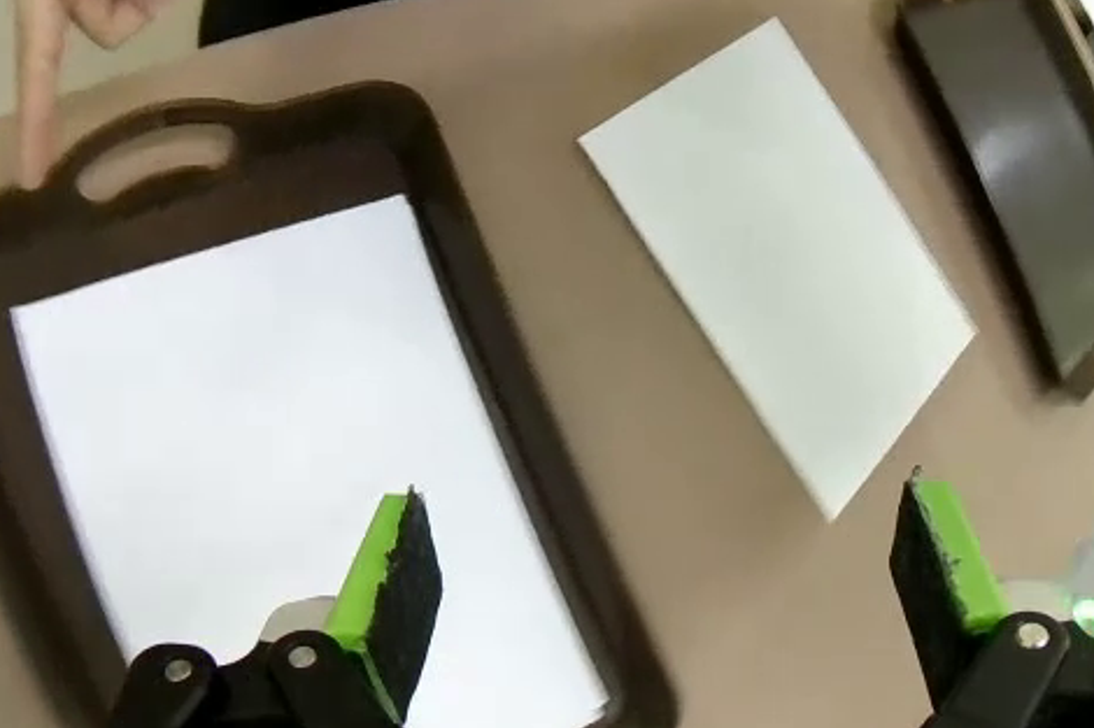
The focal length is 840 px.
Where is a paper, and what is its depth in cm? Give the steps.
Pixel: (755, 198)
Opposite edges: (677, 77), (905, 426)
Apparent size = sqrt((905 - 677)^2 + (426 - 77)^2) = 417 px
Physical size: about 29.9 cm
Depth = focal length * physical size / apparent size = 840 * 29.9 / 417 = 60.2 cm
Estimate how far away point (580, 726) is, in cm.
41.2
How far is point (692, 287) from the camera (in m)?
0.519
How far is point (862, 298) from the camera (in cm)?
59.6
